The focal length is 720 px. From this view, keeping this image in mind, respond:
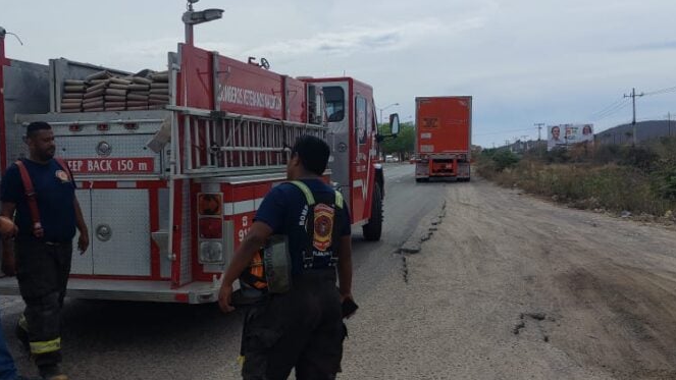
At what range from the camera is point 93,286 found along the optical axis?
577 cm

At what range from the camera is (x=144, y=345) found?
5851 millimetres

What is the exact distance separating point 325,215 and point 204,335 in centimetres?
308

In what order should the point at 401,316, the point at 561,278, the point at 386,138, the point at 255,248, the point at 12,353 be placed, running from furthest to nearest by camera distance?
the point at 386,138
the point at 561,278
the point at 401,316
the point at 12,353
the point at 255,248

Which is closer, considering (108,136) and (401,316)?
(108,136)

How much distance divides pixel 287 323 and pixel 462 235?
32.8 feet

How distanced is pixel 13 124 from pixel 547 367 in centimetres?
475

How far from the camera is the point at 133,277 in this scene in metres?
5.92

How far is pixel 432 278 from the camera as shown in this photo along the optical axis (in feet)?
29.4

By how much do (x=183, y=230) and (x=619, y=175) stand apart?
1868cm

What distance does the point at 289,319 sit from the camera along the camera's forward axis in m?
3.40

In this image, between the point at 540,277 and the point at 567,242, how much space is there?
3.27 metres

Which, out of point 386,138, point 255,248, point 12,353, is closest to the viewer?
point 255,248

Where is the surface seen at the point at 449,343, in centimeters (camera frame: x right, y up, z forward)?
(91, -127, 603)

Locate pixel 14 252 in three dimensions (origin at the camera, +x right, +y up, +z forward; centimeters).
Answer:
(-228, -44, 495)

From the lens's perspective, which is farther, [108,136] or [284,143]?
[284,143]

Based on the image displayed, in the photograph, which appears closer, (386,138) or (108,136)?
(108,136)

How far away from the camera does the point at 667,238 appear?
12.6 m

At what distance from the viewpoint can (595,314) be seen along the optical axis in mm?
7068

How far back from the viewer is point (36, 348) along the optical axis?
15.7 ft

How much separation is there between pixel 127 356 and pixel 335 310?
8.79 ft

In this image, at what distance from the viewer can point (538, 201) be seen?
2263 centimetres

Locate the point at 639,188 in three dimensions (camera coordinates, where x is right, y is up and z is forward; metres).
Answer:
(7.36, 0.02, 18.18)
